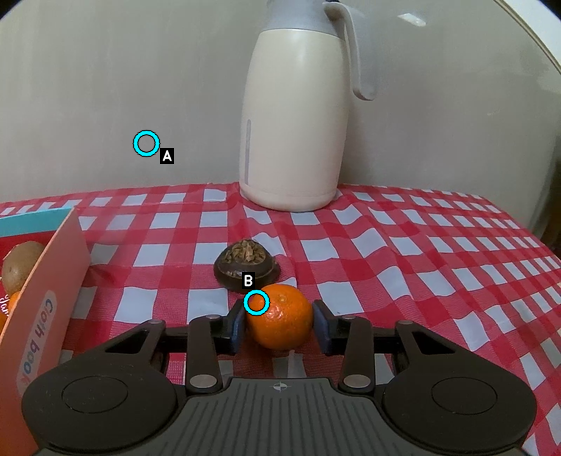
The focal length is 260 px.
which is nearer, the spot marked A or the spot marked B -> the spot marked B
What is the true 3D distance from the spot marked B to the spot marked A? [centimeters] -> approximately 33 centimetres
